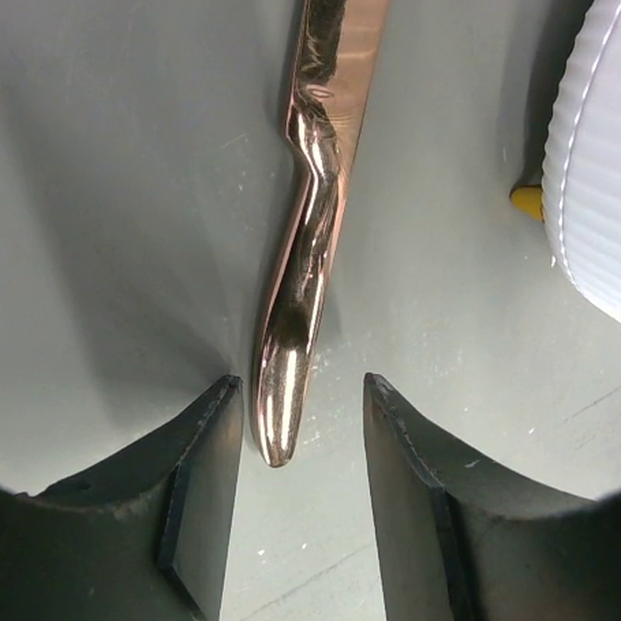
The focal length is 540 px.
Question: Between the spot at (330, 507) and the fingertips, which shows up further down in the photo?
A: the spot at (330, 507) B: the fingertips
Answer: A

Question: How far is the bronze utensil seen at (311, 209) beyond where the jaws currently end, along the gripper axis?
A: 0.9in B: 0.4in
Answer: A

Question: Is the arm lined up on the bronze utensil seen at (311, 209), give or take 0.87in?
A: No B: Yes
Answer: A

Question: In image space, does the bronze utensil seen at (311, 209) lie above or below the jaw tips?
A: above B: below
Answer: A

